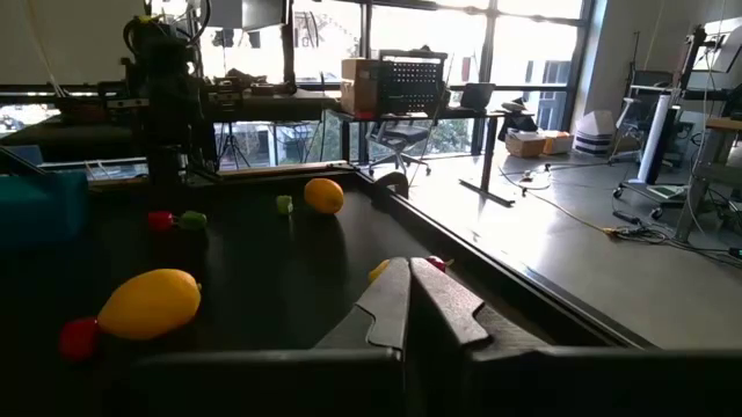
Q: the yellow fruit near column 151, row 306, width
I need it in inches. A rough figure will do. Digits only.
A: 2
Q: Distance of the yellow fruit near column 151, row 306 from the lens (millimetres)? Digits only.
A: 314
